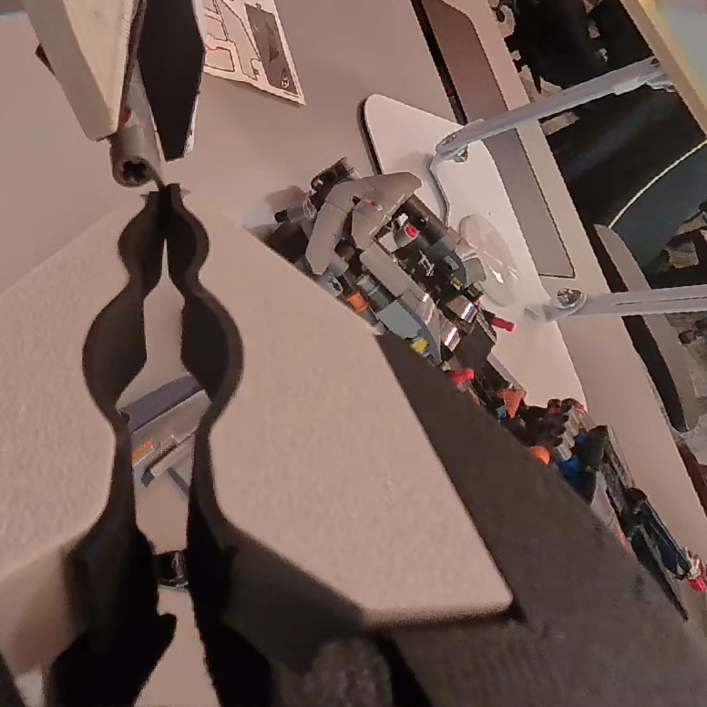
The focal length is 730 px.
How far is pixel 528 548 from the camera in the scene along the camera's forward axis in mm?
78

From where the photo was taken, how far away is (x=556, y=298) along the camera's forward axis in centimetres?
59.2

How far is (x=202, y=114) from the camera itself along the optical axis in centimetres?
33.0

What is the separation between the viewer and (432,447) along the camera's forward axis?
8.6cm
